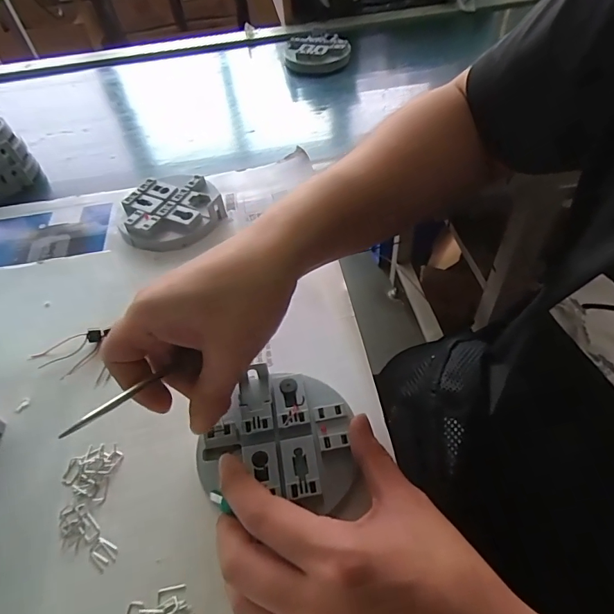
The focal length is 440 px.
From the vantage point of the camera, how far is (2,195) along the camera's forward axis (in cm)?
52.2

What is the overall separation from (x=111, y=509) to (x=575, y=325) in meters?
0.30

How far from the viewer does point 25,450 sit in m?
0.31

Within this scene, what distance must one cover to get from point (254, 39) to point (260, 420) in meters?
0.73

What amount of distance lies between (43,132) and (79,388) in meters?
0.69

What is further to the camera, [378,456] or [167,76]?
[167,76]

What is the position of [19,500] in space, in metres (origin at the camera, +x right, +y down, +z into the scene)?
(-0.186, 0.125, 0.285)

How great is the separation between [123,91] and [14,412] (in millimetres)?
684

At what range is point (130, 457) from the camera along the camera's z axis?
298mm

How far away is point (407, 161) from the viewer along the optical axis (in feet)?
1.01

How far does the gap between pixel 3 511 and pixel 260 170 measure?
0.38m

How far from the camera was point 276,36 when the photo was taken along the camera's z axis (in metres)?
0.77

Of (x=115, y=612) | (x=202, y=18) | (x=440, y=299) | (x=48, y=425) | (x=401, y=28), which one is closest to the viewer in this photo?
(x=115, y=612)

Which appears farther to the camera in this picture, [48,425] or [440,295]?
[440,295]

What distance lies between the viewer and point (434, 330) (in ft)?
3.58

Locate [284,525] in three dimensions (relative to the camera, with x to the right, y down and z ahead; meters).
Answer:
(-0.010, 0.100, 0.201)

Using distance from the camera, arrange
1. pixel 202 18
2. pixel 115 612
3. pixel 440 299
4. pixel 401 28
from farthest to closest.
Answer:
1. pixel 202 18
2. pixel 440 299
3. pixel 401 28
4. pixel 115 612

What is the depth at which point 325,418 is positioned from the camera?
0.28 metres

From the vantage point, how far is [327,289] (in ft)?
1.20

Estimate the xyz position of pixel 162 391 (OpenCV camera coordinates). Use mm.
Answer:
(-86, 50, 263)

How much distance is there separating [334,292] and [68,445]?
225mm

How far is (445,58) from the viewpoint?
81.5 centimetres

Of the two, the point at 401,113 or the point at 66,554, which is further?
the point at 401,113
